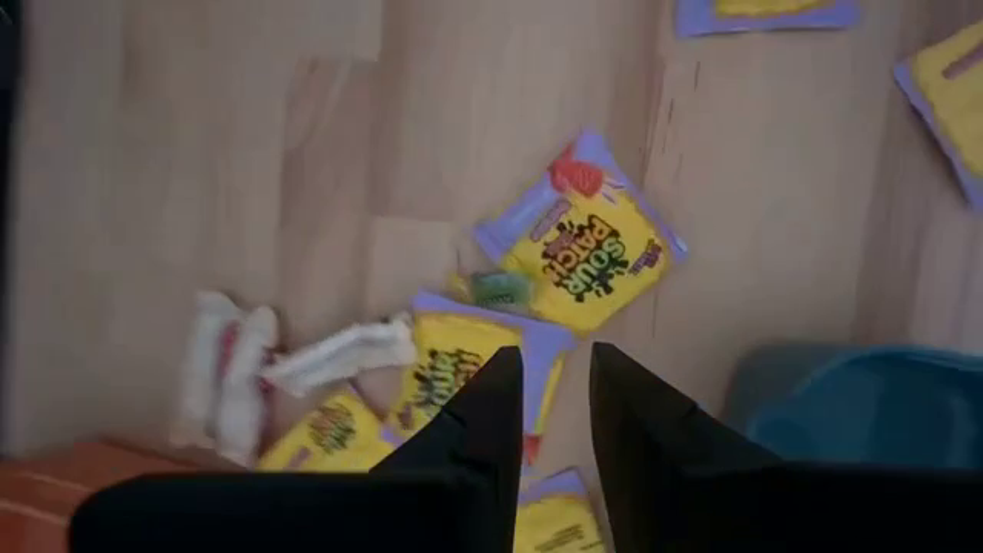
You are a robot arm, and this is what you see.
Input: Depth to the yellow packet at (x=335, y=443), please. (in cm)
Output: Its depth is about 24.4 centimeters.
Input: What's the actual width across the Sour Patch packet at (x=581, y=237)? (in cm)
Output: About 6.7 centimeters across.
